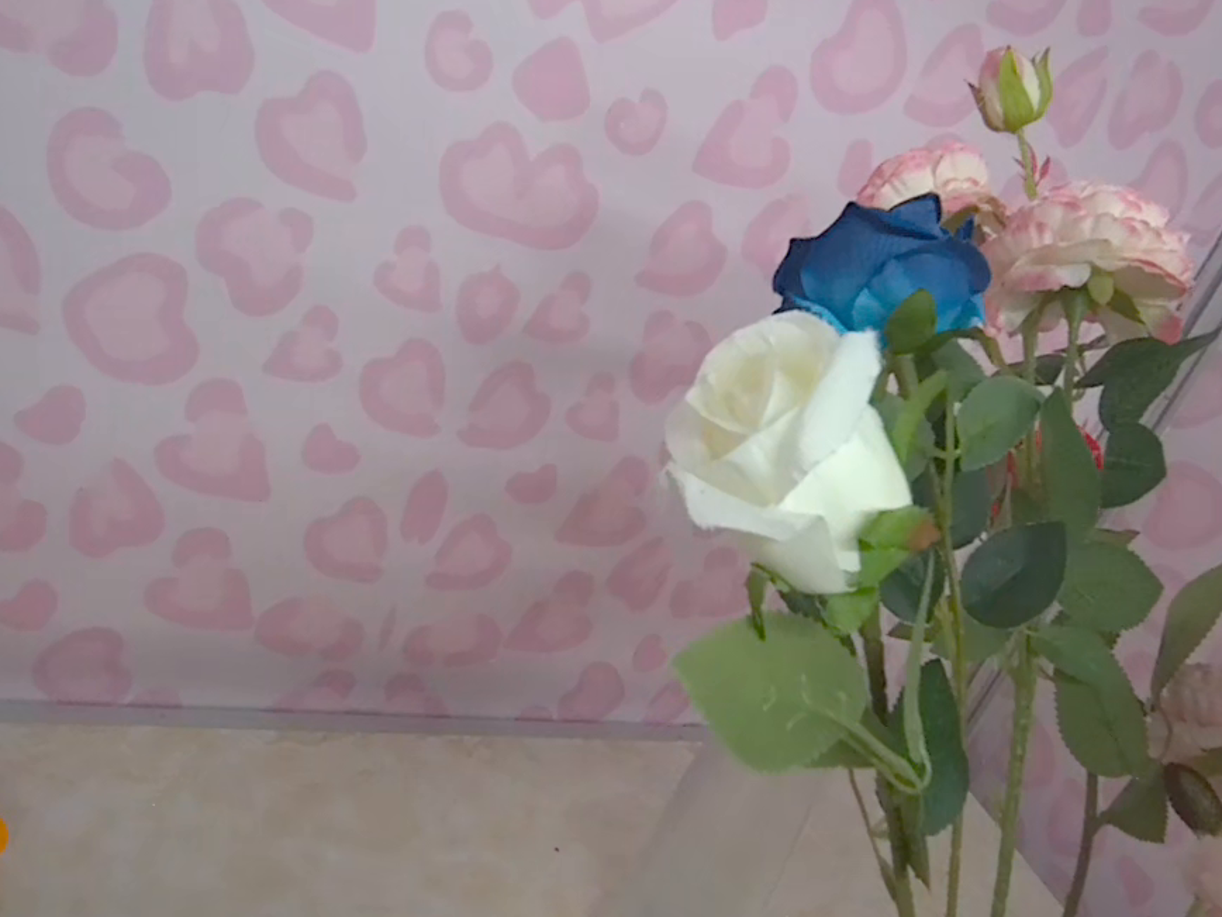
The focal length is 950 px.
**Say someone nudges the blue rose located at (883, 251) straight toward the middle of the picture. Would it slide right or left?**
left

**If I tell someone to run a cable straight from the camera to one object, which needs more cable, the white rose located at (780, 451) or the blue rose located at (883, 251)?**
the blue rose

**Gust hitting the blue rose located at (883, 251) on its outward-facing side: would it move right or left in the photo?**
left

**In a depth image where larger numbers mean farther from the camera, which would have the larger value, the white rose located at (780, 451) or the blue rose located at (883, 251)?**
the blue rose

